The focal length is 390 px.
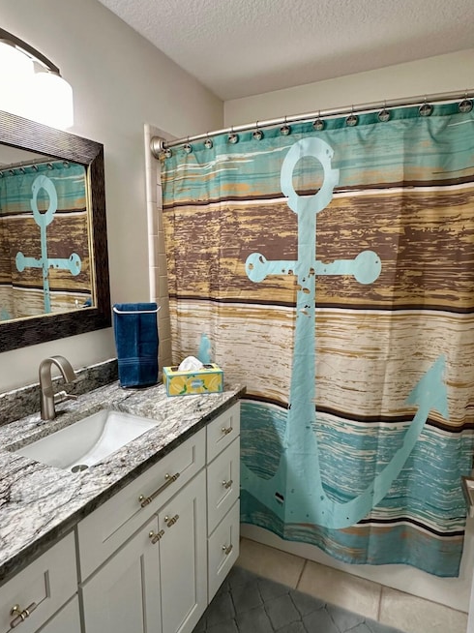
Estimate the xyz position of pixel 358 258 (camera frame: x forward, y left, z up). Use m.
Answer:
(1.59, -0.48, 0.23)

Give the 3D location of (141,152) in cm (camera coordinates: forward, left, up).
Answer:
(180, 45, 76)

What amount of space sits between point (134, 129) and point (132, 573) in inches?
67.2

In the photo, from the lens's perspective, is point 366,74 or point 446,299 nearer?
point 446,299

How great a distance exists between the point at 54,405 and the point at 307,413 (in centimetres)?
105

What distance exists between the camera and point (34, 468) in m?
0.98

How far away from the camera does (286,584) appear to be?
175 cm

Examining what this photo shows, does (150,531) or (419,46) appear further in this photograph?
(419,46)

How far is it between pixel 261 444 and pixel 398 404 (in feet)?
2.13

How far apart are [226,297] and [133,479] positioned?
988 mm

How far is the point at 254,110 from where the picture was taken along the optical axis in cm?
232

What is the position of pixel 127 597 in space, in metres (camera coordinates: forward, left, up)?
(1.01, 0.30, -0.76)

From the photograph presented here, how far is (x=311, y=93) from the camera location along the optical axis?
85.2 inches

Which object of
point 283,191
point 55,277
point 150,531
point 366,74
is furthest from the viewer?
point 366,74

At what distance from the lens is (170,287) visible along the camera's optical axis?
1.96 m

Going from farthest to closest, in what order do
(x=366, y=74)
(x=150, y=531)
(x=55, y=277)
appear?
1. (x=366, y=74)
2. (x=55, y=277)
3. (x=150, y=531)

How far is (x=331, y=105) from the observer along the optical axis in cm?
213

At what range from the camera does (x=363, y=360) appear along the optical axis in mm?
1629

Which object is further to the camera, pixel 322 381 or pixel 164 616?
pixel 322 381

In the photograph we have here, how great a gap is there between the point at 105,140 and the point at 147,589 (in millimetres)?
1621

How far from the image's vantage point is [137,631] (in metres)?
1.06

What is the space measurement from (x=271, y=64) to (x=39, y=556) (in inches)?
85.2

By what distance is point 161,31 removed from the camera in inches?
66.0
